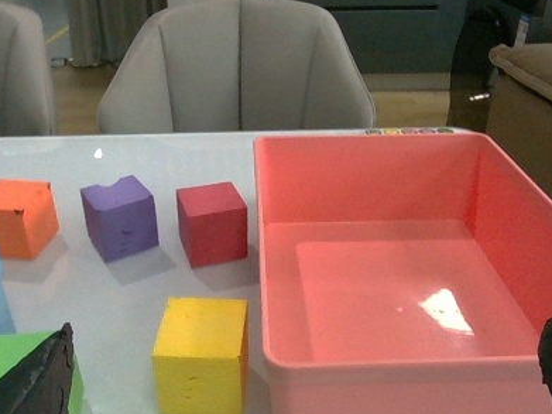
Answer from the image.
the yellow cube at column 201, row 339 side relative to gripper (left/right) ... Left.
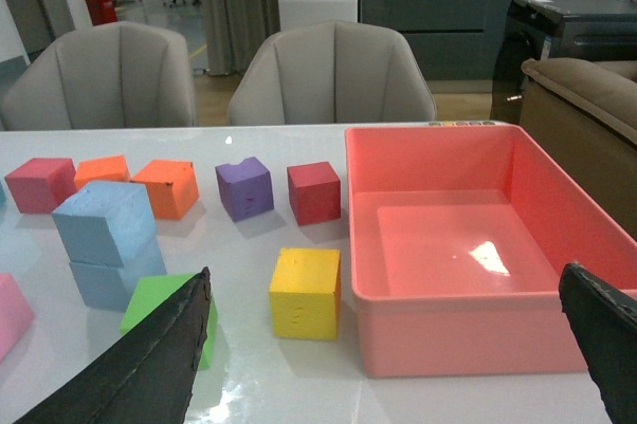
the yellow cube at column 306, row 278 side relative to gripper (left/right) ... Left.
